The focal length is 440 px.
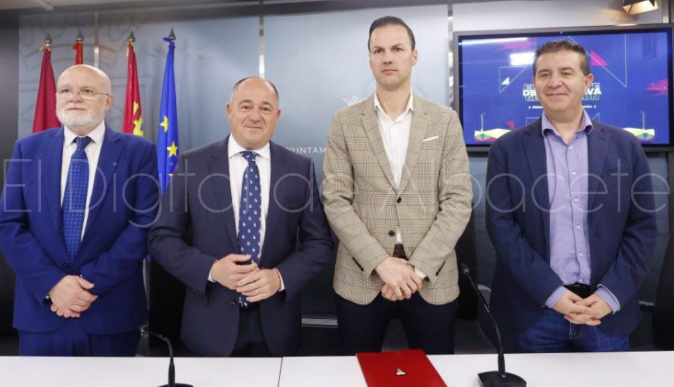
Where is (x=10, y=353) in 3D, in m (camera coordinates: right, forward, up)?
(-2.06, 2.79, -1.01)

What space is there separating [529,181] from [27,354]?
7.80ft

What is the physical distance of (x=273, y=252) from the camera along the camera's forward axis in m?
1.98

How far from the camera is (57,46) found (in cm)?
438

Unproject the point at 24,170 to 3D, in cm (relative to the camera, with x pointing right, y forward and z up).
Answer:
(-145, 205, 11)

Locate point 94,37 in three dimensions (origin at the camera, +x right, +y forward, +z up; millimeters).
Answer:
(-2381, 4336, 1534)

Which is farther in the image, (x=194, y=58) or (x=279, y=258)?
(x=194, y=58)

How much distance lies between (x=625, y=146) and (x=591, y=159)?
18cm

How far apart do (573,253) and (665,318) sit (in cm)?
84

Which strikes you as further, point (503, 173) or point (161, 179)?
point (161, 179)

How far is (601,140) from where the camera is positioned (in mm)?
1935

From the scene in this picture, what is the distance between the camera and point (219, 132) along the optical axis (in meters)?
4.24

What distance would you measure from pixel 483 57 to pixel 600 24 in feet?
3.44

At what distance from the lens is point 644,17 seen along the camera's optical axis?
12.4 feet

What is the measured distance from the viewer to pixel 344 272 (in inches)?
78.6

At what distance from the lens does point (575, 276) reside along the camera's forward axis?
6.18ft

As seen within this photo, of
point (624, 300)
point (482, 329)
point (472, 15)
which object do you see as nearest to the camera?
point (624, 300)

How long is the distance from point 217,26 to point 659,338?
4105mm

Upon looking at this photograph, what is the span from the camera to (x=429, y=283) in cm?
192

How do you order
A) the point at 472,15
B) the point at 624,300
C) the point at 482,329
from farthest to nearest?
1. the point at 472,15
2. the point at 482,329
3. the point at 624,300

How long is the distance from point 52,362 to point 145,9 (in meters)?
3.71

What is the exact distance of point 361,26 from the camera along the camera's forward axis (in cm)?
401

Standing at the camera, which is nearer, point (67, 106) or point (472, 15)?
point (67, 106)
